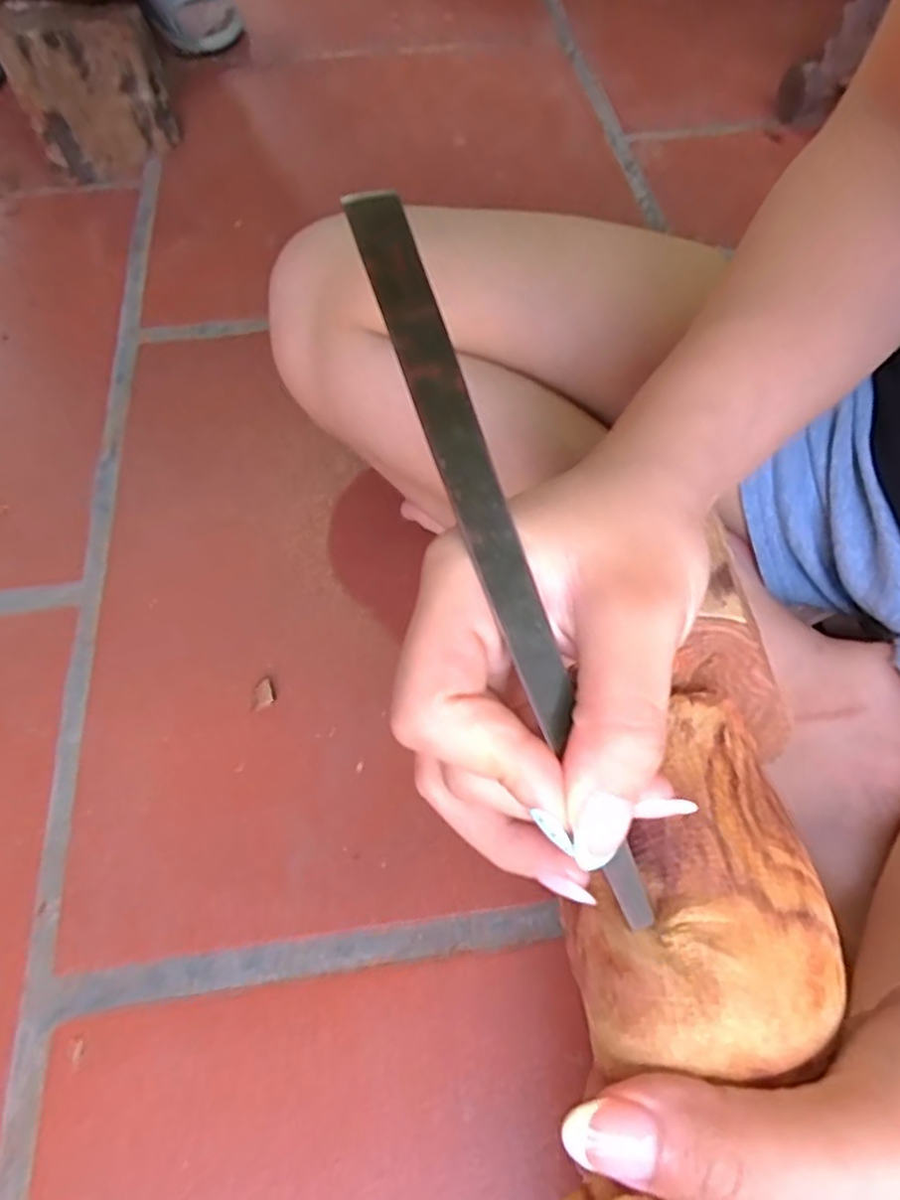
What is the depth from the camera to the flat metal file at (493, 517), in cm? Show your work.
Opposite edges: (367, 192), (633, 926)
True span parallel to the image plane: about 19.6 cm
Span in pixels = sqrt((633 - 367)^2 + (926 - 192)^2) = 781 px
Focal length: about 660 px
Distance from the camera = focal length * true span / span in pixels = 660 * 19.6 / 781 = 16.6 cm
